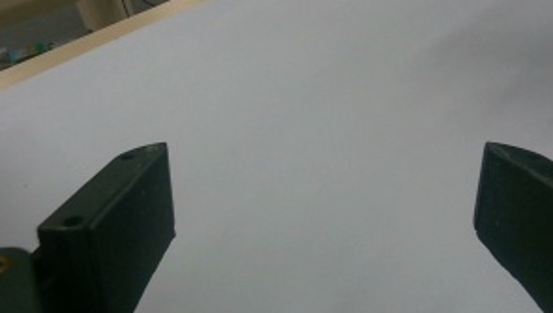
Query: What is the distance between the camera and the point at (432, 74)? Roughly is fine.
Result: 13 in.
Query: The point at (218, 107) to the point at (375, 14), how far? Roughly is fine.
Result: 9 in.
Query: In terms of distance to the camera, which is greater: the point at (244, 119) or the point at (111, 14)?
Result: The point at (111, 14).
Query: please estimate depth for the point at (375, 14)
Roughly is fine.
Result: 17 in.
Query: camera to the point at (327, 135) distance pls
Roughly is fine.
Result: 12 in.
